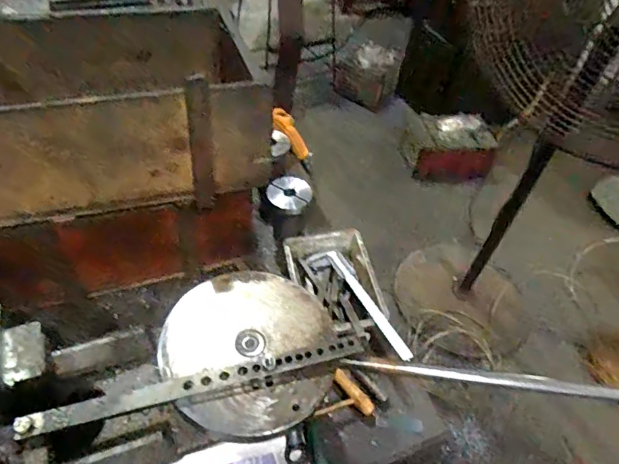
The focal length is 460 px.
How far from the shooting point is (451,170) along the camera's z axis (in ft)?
6.895

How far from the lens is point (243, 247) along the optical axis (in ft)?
2.374

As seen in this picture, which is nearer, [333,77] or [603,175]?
[603,175]

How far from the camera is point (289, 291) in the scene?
0.561 m

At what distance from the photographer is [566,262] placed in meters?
1.724

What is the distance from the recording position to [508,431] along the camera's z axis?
1.335 meters

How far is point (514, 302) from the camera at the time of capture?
1560 mm

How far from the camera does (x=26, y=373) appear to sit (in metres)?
0.462

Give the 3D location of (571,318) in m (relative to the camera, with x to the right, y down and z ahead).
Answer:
(0.928, 0.307, 1.648)

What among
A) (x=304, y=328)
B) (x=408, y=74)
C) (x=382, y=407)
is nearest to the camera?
(x=304, y=328)

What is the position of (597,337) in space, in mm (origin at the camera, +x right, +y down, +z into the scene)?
(989, 363, 1596)

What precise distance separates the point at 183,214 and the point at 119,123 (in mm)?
170

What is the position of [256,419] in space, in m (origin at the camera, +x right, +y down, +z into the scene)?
(-0.051, 0.183, 0.454)

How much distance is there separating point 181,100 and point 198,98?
2.0cm

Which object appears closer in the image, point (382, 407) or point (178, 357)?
point (178, 357)

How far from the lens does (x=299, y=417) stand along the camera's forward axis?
18.22 inches

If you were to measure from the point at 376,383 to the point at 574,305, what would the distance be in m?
1.345

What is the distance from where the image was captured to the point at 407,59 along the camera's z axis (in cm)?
236.0

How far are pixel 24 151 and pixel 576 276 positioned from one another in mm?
1784

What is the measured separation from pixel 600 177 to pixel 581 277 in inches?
24.77

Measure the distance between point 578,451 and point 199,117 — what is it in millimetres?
1643

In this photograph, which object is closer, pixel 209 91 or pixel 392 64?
pixel 209 91

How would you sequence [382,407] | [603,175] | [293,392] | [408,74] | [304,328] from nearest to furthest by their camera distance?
[293,392] → [304,328] → [382,407] → [603,175] → [408,74]
